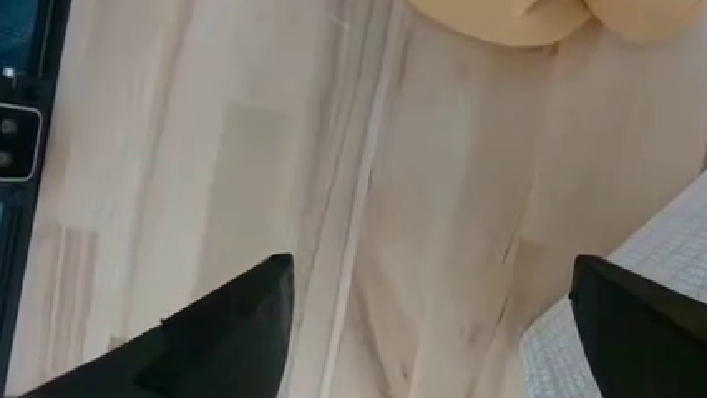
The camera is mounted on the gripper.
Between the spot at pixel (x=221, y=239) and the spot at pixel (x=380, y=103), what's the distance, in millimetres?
125 mm
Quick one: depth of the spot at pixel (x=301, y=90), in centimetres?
31.9 cm
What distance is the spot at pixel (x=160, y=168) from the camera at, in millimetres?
334 mm
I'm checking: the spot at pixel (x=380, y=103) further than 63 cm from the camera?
No
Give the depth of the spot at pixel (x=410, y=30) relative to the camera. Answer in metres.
0.308 m
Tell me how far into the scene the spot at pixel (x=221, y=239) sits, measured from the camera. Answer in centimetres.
33.0 cm
